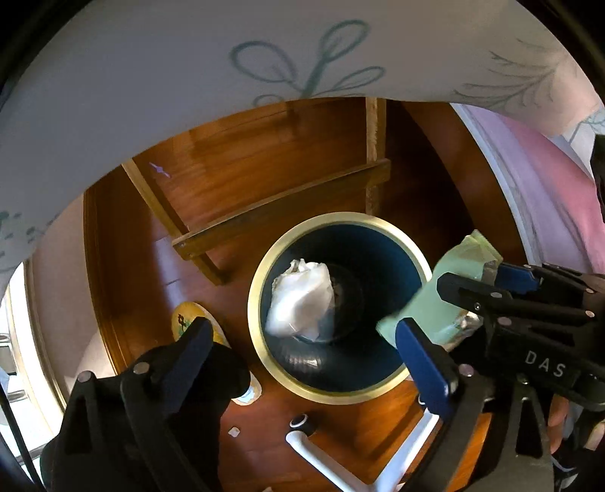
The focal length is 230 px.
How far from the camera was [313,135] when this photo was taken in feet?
1.91

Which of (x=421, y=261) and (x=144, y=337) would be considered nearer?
(x=421, y=261)

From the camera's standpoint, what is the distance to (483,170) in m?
0.31

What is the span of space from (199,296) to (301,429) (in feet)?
1.26

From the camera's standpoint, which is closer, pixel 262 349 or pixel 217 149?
pixel 262 349

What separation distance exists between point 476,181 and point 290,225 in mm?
416

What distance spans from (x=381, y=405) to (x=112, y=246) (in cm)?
84.5

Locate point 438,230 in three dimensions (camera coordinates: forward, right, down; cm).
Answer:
(54.3, 36.2, -6.7)

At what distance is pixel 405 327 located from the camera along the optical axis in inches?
3.99

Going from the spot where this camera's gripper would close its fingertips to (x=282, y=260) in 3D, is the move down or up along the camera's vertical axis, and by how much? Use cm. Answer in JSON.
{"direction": "up", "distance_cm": 2.9}

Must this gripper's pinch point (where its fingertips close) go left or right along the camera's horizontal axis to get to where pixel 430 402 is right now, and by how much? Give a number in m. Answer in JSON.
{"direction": "right", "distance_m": 0.052}

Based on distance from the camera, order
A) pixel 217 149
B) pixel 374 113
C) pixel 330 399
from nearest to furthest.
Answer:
pixel 330 399, pixel 374 113, pixel 217 149

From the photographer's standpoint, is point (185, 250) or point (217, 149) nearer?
point (185, 250)

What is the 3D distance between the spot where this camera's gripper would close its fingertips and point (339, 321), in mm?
382

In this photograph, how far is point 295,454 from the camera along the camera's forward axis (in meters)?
0.44

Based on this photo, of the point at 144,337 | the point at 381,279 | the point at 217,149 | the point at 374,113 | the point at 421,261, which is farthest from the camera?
the point at 217,149

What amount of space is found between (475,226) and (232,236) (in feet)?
1.60

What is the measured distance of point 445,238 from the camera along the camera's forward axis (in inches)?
21.28

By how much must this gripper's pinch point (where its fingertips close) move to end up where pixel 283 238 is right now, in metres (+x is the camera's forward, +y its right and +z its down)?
(0.141, -0.021, -0.055)

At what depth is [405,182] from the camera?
1.840ft

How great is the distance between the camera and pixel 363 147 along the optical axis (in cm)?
58.3

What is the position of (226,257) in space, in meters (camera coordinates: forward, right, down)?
(0.517, -0.172, 0.003)

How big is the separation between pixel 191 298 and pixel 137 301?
177 mm

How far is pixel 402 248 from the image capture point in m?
0.29

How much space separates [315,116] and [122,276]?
28.02 inches

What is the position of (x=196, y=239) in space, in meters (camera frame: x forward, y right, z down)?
(0.365, -0.176, -0.027)

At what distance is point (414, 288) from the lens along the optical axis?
300 mm
